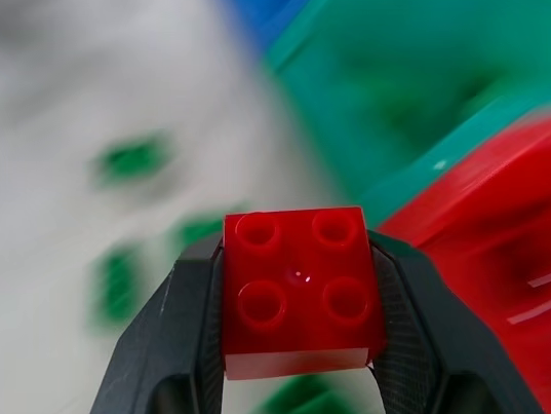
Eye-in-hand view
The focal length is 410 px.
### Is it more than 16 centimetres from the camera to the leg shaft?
No leg shaft visible

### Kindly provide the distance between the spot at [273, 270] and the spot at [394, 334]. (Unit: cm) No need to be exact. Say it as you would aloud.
Three centimetres

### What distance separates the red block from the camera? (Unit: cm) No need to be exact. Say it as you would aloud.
Eight centimetres

